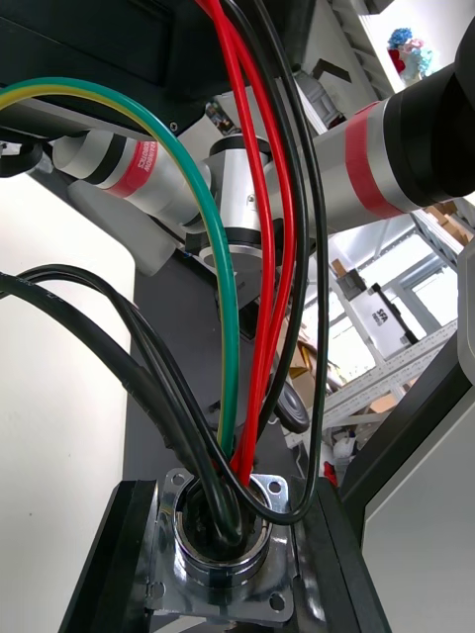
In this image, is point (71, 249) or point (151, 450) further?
point (151, 450)

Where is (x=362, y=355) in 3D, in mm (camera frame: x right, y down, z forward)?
(886, 281, 2676)

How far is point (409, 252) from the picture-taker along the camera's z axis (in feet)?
9.100

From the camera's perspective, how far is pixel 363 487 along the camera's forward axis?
0.159m

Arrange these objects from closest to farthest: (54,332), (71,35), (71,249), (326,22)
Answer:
(71,35), (54,332), (71,249), (326,22)

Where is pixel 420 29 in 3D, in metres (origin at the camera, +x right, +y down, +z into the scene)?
(1.229, -1.895, 2.538)

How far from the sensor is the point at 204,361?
2.241 meters

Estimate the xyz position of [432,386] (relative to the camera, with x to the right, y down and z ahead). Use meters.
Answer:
(0.078, 0.028, 0.151)

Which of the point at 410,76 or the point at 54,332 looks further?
the point at 410,76

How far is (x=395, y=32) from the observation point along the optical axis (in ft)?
7.829

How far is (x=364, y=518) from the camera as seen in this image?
0.157 m

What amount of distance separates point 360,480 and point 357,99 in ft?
10.519

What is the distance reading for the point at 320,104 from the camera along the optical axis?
2.572 meters

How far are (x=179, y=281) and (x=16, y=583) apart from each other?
7.577 ft

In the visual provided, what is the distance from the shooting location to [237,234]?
15.53 inches

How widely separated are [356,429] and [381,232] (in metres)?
1.438

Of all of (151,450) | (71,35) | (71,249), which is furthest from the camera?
(151,450)

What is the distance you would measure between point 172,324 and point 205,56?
6.864ft

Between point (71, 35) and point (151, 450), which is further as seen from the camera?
point (151, 450)

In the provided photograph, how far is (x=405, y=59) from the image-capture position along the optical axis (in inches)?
94.83

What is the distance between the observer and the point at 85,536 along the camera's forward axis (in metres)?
0.435

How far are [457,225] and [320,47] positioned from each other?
1.486m

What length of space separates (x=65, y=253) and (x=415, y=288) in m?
2.568
